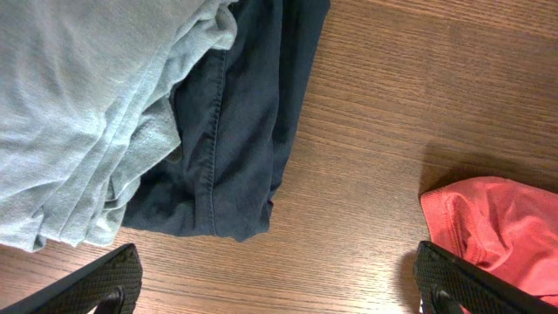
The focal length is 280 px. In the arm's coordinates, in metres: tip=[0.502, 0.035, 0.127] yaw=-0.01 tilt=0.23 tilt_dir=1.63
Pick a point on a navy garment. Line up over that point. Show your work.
Navy garment: at (204, 194)
Spot straight below the gripper: (281, 169)
Offset right in the image ≈ -0.049 m
Offset up in the image ≈ -0.009 m
Image right, in the arm's axes = (cos(yaw), sin(yaw)) = (cos(-0.01), sin(-0.01)) = (1.000, -0.010)
Image up, in the arm's axes = (-sin(yaw), cos(yaw)) = (0.010, 1.000)
Move = offset right · image right + offset up · image up = -0.049 · (1.000, -0.010) + (-0.009) · (0.010, 1.000) = (-0.049, -0.009) m
Target = tip + move = (0.502, 0.035) + (-0.049, -0.009) = (0.453, 0.026) m
Distance to move = √((-0.049)² + (-0.009)²) = 0.050 m
Lined up before moving (within 0.02 m)? 0.050 ≥ 0.02, so no
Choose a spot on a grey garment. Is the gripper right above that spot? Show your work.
Grey garment: at (98, 56)
Spot straight below the gripper: (281, 169)
Offset right in the image ≈ -0.078 m
Offset up in the image ≈ 0.069 m
Image right, in the arm's axes = (cos(yaw), sin(yaw)) = (cos(-0.01), sin(-0.01)) = (1.000, -0.010)
Image up, in the arm's axes = (-sin(yaw), cos(yaw)) = (0.010, 1.000)
Move = offset right · image right + offset up · image up = -0.078 · (1.000, -0.010) + 0.069 · (0.010, 1.000) = (-0.077, 0.070) m
Target = tip + move = (0.502, 0.035) + (-0.077, 0.070) = (0.425, 0.105) m
Distance to move = √((-0.077)² + 0.070²) = 0.104 m
Lined up (within 0.02 m)? 0.104 ≥ 0.02, so no
